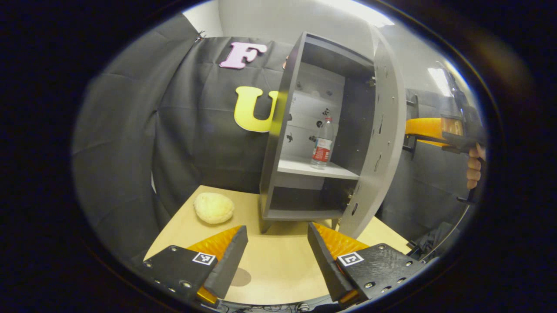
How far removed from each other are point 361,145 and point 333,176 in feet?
0.696

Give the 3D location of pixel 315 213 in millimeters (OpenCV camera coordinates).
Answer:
(158, 256, 522)

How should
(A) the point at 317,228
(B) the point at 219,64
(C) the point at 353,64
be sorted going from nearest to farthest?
(A) the point at 317,228 < (C) the point at 353,64 < (B) the point at 219,64

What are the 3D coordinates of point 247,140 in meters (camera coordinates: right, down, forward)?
(-0.179, -0.125, 0.820)

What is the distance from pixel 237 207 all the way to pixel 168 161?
582 millimetres

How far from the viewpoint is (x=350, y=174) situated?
0.525m

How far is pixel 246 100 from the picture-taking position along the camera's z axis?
0.776 m

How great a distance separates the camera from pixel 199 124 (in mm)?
737

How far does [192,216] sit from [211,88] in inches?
32.97

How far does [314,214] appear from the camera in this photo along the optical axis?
1.686 feet

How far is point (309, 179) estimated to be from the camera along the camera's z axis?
769 millimetres

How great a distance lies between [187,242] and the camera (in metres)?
0.332

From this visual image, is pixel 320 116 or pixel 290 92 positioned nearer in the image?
pixel 290 92

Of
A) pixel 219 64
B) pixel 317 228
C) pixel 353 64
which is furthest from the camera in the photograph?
pixel 219 64

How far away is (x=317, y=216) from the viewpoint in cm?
49.9

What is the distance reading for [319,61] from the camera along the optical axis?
558 mm

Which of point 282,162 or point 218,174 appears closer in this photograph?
point 282,162

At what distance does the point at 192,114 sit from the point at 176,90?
263 mm

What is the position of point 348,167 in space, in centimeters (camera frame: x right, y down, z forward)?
(34.1, 4.8, 60.0)

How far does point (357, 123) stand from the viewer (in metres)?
0.566

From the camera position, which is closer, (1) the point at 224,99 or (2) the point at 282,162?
(2) the point at 282,162

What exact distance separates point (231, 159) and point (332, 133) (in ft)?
1.970

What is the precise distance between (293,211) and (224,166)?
532 millimetres
